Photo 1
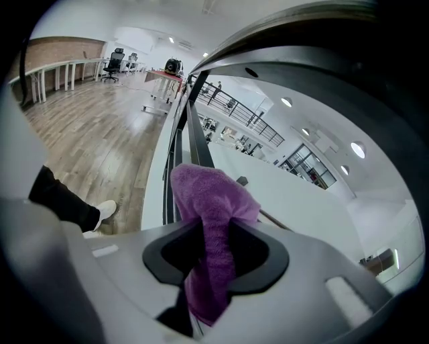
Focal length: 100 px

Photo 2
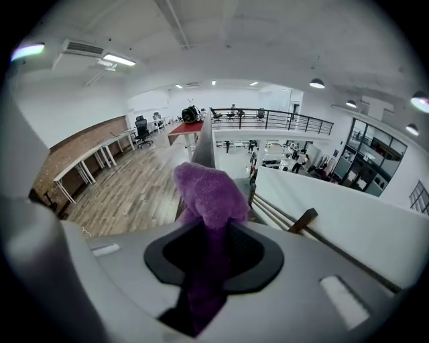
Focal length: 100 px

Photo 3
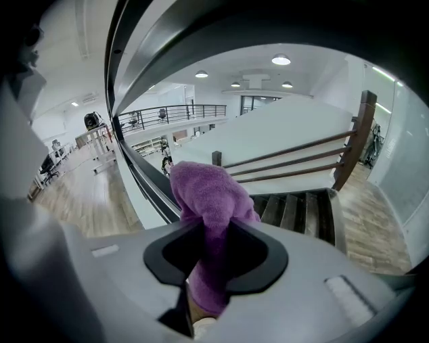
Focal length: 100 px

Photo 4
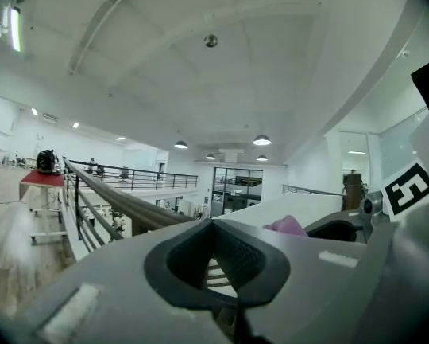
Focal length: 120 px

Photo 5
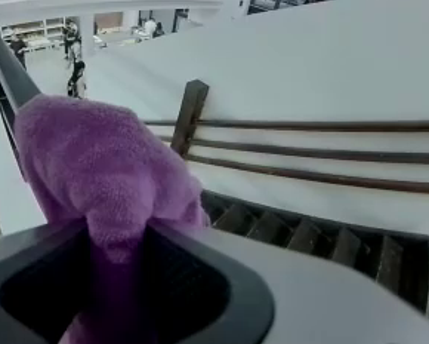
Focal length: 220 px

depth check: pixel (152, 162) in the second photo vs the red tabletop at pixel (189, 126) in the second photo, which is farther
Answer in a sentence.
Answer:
Between pixel (152, 162) in the second photo and the red tabletop at pixel (189, 126) in the second photo, the greater distance from the camera belongs to pixel (152, 162) in the second photo.
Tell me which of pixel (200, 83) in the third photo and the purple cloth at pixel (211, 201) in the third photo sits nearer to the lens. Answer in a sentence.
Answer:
Of pixel (200, 83) in the third photo and the purple cloth at pixel (211, 201) in the third photo, nearest the camera position is the purple cloth at pixel (211, 201) in the third photo.
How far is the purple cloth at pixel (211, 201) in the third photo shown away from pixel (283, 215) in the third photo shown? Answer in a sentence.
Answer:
The distance separating the purple cloth at pixel (211, 201) in the third photo shown and pixel (283, 215) in the third photo shown is roughly 131.4 cm.
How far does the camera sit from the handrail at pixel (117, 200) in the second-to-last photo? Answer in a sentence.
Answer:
The camera is separated from the handrail at pixel (117, 200) in the second-to-last photo by 40.2 cm.
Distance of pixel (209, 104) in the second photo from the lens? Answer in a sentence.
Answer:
Pixel (209, 104) in the second photo lies at roughly 668.4 cm from the camera.
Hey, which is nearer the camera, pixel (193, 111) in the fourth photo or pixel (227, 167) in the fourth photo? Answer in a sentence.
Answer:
Pixel (193, 111) in the fourth photo and pixel (227, 167) in the fourth photo differ in depth, and the closer of them is pixel (193, 111) in the fourth photo.
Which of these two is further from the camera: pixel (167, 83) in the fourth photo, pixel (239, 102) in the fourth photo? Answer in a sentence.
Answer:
Checking pixel (167, 83) in the fourth photo against pixel (239, 102) in the fourth photo, the farther from the camera turns out to be pixel (239, 102) in the fourth photo.
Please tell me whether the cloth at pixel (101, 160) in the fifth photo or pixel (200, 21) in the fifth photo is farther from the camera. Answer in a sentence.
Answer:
Given the cloth at pixel (101, 160) in the fifth photo and pixel (200, 21) in the fifth photo, the farther one from the lens is pixel (200, 21) in the fifth photo.
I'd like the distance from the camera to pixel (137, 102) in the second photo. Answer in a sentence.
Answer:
The distance between the lens and pixel (137, 102) in the second photo is 369.0 cm.
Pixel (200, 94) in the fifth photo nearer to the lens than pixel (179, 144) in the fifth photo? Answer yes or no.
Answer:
yes
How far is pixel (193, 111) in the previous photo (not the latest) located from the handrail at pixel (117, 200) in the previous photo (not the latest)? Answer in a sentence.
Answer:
The Euclidean distance from pixel (193, 111) in the previous photo (not the latest) to the handrail at pixel (117, 200) in the previous photo (not the latest) measures 457.9 cm.
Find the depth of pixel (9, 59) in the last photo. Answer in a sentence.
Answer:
Seen from the camera, pixel (9, 59) in the last photo lies at a depth of 16.1 cm.
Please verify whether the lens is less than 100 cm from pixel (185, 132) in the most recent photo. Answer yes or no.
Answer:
no
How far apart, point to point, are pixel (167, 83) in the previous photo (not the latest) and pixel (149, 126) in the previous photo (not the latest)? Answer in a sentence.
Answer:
The vector from pixel (167, 83) in the previous photo (not the latest) to pixel (149, 126) in the previous photo (not the latest) has a length of 230.4 cm.
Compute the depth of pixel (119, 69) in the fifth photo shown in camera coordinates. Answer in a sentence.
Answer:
Measured from the camera, pixel (119, 69) in the fifth photo shown is 226.0 cm away.
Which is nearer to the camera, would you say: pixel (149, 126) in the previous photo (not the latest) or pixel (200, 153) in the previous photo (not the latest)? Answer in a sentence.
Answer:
From the camera's viewpoint, the closer of pixel (149, 126) in the previous photo (not the latest) and pixel (200, 153) in the previous photo (not the latest) is pixel (149, 126) in the previous photo (not the latest).
